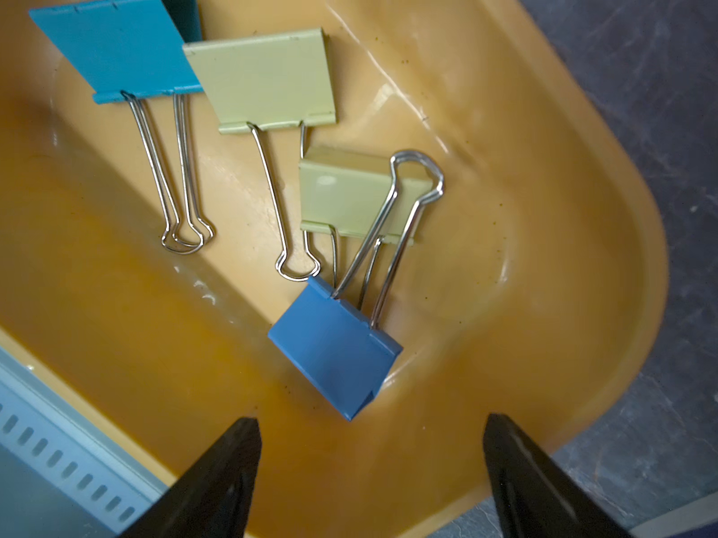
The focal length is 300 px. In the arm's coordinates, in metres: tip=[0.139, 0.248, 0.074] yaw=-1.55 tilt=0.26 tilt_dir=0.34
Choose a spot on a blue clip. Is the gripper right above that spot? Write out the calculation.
Blue clip: pixel (333, 345)
Going straight down, the gripper lands at: (375, 383)
Offset right in the picture: about -0.019 m
Offset up in the picture: about 0.011 m
Picture right, in the arm's axes = (cos(yaw), sin(yaw)) = (cos(-1.55), sin(-1.55)) = (0.021, -1.000)
Picture up, in the arm's axes = (-sin(yaw), cos(yaw)) = (1.000, 0.021)
Move = offset right * picture right + offset up * picture up = -0.019 * (0.021, -1.000) + 0.011 * (1.000, 0.021) = (0.011, 0.019) m
Target = tip + move = (0.139, 0.248) + (0.011, 0.019) = (0.150, 0.267) m
Length of the move = sqrt(0.011^2 + 0.019^2) = 0.022 m
Lined up (within 0.02 m)? 0.022 >= 0.02, so no
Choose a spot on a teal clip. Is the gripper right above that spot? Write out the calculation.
Teal clip: pixel (119, 47)
Going straight down, the gripper lands at: (375, 383)
Offset right in the picture: about -0.102 m
Offset up in the picture: about 0.120 m
Picture right, in the arm's axes = (cos(yaw), sin(yaw)) = (cos(-1.55), sin(-1.55)) = (0.021, -1.000)
Picture up, in the arm's axes = (-sin(yaw), cos(yaw)) = (1.000, 0.021)
Move = offset right * picture right + offset up * picture up = -0.102 * (0.021, -1.000) + 0.120 * (1.000, 0.021) = (0.118, 0.105) m
Target = tip + move = (0.139, 0.248) + (0.118, 0.105) = (0.257, 0.353) m
Length of the move = sqrt(0.118^2 + 0.105^2) = 0.158 m
Lined up (within 0.02 m)? 0.158 >= 0.02, so no
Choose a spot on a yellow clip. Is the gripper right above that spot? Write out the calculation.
Yellow clip: pixel (348, 190)
Going straight down, the gripper lands at: (375, 383)
Offset right in the picture: about -0.013 m
Offset up in the picture: about 0.070 m
Picture right, in the arm's axes = (cos(yaw), sin(yaw)) = (cos(-1.55), sin(-1.55)) = (0.021, -1.000)
Picture up, in the arm's axes = (-sin(yaw), cos(yaw)) = (1.000, 0.021)
Move = offset right * picture right + offset up * picture up = -0.013 * (0.021, -1.000) + 0.070 * (1.000, 0.021) = (0.070, 0.014) m
Target = tip + move = (0.139, 0.248) + (0.070, 0.014) = (0.209, 0.262) m
Length of the move = sqrt(0.070^2 + 0.014^2) = 0.071 m
Lined up (within 0.02 m)? 0.071 >= 0.02, so no
